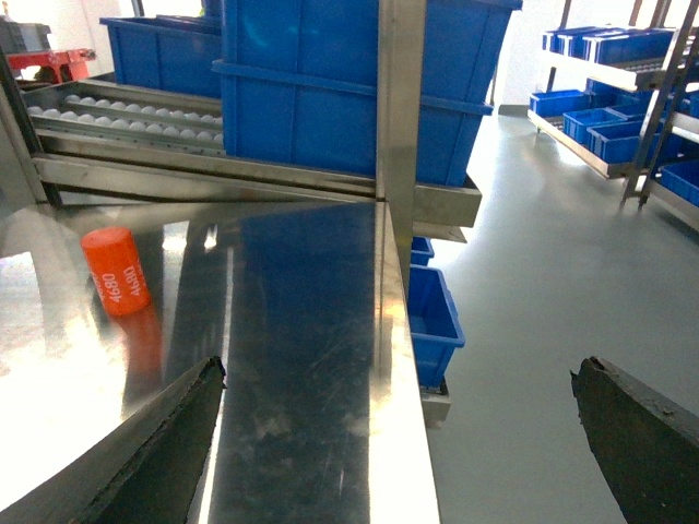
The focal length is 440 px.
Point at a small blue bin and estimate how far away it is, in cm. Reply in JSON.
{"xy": [431, 310], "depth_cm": 133.5}
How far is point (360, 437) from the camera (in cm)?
32.9
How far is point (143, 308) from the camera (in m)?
0.47
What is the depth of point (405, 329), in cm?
44.4
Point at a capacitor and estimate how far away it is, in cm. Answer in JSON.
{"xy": [116, 272], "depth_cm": 43.9}
